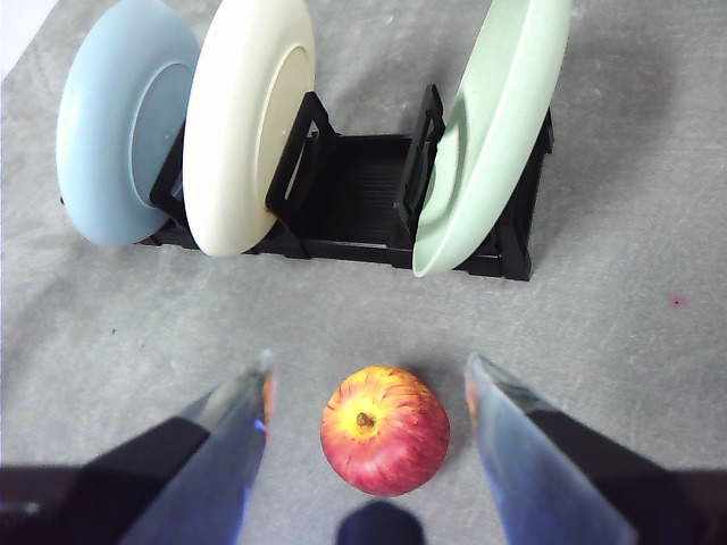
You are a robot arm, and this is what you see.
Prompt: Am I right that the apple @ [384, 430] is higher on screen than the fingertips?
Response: No.

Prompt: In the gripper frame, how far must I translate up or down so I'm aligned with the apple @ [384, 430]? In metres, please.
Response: About 0.107 m down.

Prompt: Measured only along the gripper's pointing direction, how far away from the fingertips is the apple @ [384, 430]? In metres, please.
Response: 0.109 m more.

